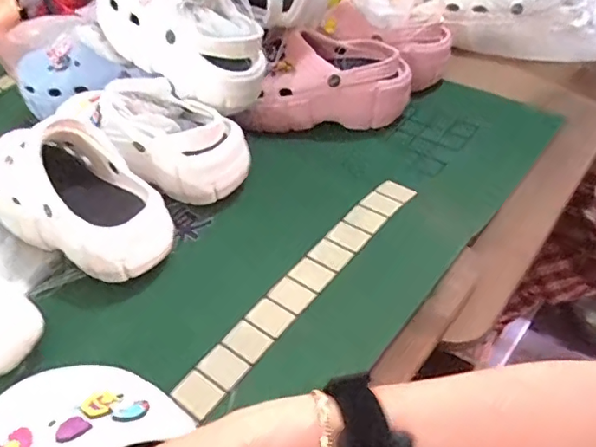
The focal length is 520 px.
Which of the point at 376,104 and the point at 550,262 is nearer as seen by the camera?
the point at 376,104

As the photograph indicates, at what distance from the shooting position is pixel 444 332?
1.541ft

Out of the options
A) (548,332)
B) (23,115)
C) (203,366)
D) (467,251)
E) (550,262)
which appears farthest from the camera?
(548,332)

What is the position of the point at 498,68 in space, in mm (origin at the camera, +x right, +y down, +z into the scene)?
(288, -222, 752)

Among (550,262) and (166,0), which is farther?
(550,262)

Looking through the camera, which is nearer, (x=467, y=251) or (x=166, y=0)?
(x=467, y=251)

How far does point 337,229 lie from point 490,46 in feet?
1.388

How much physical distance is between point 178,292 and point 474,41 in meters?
0.570

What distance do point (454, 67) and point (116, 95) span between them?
463 millimetres

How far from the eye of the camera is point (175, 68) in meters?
0.612

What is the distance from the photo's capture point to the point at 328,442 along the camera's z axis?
0.240 meters

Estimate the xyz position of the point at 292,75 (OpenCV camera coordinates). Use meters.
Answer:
(-0.007, -0.188, 0.664)

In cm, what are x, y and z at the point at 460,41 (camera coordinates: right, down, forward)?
(24.7, -27.8, 79.5)

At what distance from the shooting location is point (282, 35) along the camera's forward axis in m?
0.672

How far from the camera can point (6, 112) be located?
0.768 meters

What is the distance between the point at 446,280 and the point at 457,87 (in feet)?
1.104

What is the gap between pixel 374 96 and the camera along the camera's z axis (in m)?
0.642

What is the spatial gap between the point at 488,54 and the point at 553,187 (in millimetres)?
297

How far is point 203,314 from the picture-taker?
0.547 metres

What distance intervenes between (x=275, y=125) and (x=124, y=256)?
0.291 m

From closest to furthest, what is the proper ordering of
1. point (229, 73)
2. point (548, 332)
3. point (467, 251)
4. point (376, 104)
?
point (467, 251) < point (229, 73) < point (376, 104) < point (548, 332)

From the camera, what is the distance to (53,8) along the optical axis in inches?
89.60

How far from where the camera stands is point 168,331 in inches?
20.86
